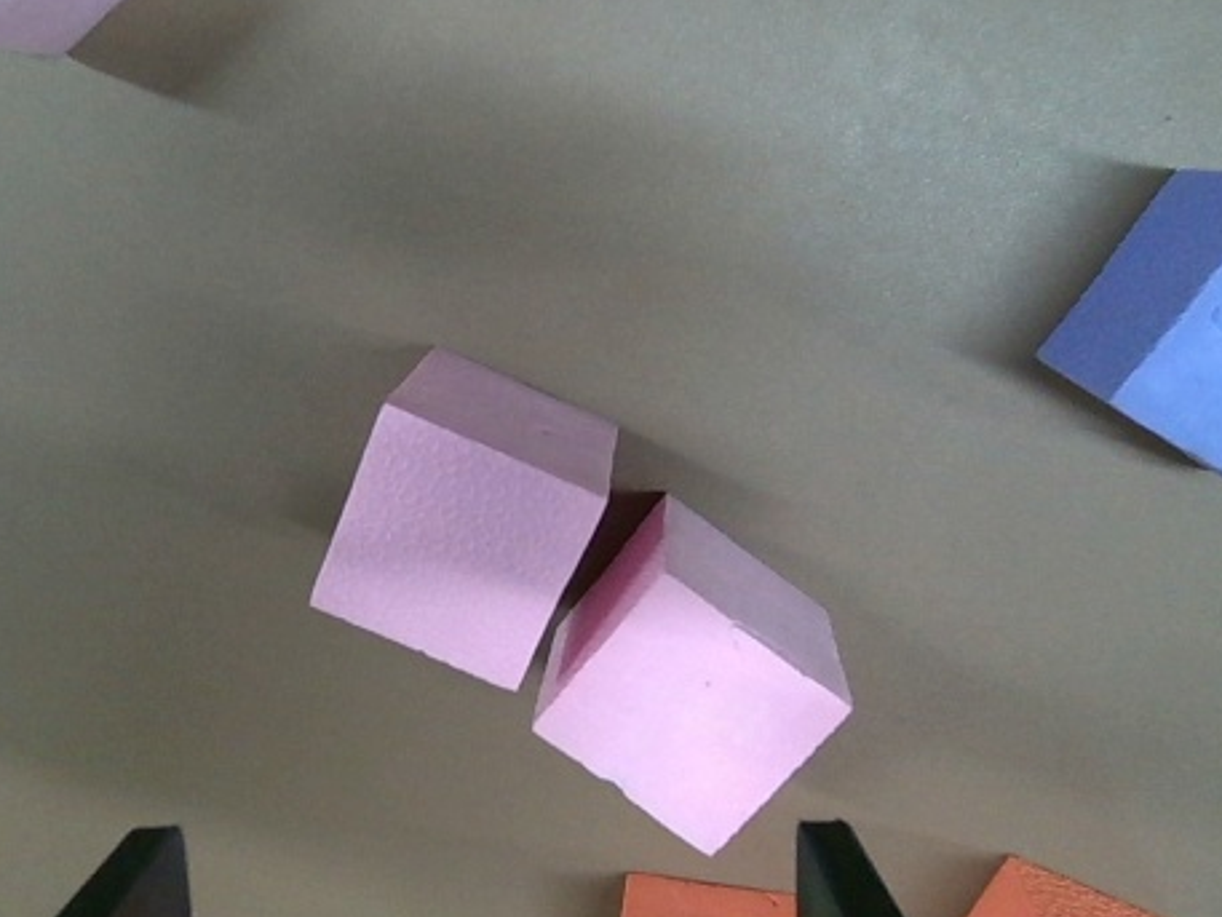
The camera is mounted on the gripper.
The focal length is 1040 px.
**After a horizontal flip of the image, would the pink block seen at <696, 683> sit on the right side of the pink foam cube seen at <482, 485>? Return JSON.**
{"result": "no"}

**To approach the pink foam cube seen at <482, 485> from the side away from the pink block seen at <696, 683>, do I come in from the left or right, in the camera view? Return JSON.**
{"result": "left"}

